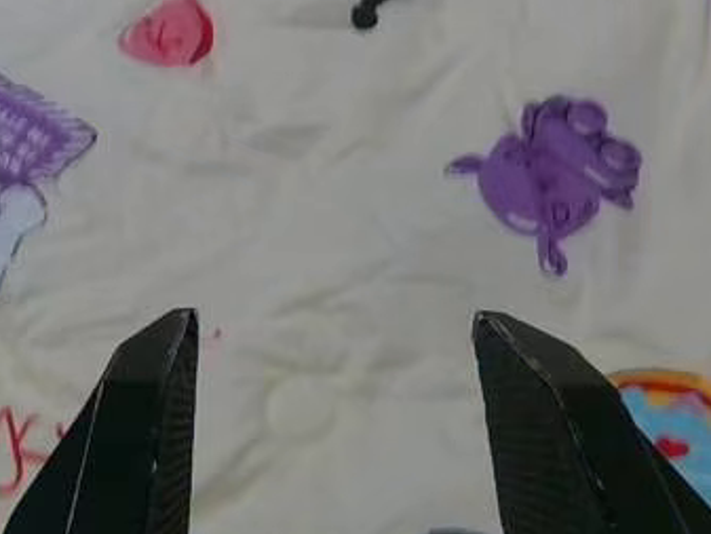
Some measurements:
Question: Point [1, 450] is how far from the camera? (in centimetres) Answer in a sentence.
Answer: That's 44 centimetres.

Question: How much is the distance from point [1, 450] to point [585, 433]? (in centimetres) Tell me briefly.
Answer: About 42 centimetres.

Question: Which is more close to camera, point [589, 395] or point [148, 273]? Tell me briefly.
Answer: Closer: point [589, 395]

Question: How far is point [26, 74] to point [623, 134]? (in centimetres) Answer in a sentence.
Answer: I get 40 centimetres.

Question: Depth of point [585, 433] from the viewer? (in centimetres) Tell me briefly.
Answer: 9 centimetres.

Question: distance camera point [623, 134]
(in centimetres) Tell me briefly.
Answer: Roughly 51 centimetres from the viewpoint.

